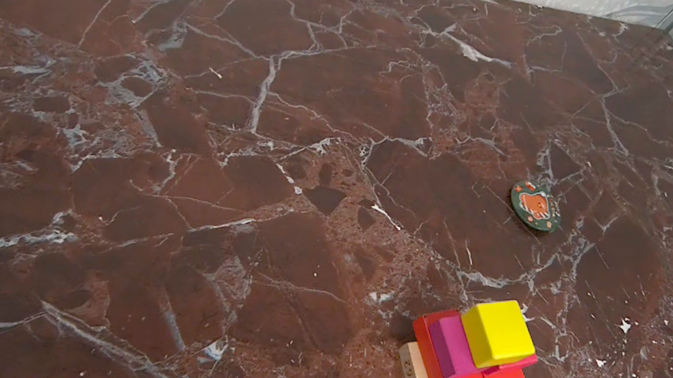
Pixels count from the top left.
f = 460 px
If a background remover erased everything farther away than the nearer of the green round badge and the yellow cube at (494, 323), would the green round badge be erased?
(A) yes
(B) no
A
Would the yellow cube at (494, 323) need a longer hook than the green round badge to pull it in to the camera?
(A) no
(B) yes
A
